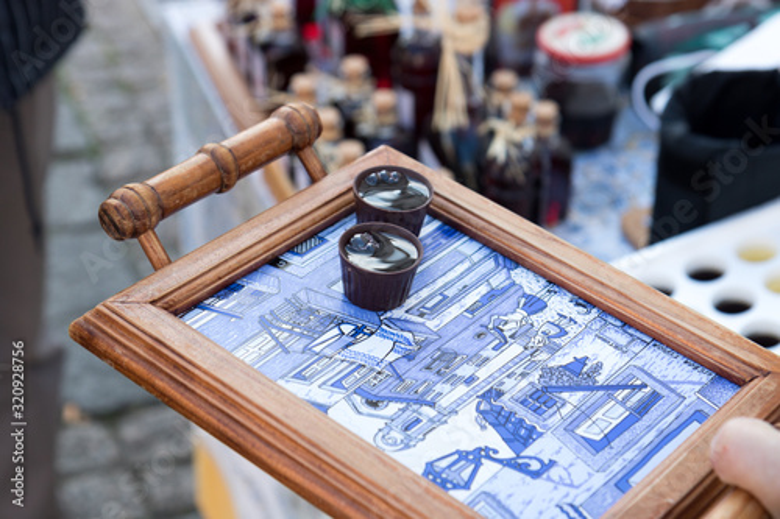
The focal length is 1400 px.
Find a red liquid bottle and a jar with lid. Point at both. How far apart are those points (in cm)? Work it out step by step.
Red liquid bottle: pixel (551, 165), depth ≈ 110.1 cm
Jar with lid: pixel (582, 72), depth ≈ 114.8 cm
Offset in the image plane ≈ 8.6 cm
Depth offset = 114.8 - 110.1 = 4.7 cm
Total distance = √(offset in the image plane² + depth offset²) = √(8.6² + 4.7²) = 9.8 cm
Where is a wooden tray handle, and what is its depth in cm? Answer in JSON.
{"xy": [209, 176], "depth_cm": 74.1}
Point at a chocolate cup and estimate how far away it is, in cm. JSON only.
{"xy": [373, 279], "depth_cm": 70.0}
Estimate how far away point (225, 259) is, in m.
0.725
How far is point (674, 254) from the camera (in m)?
0.909
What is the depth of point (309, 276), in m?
0.732
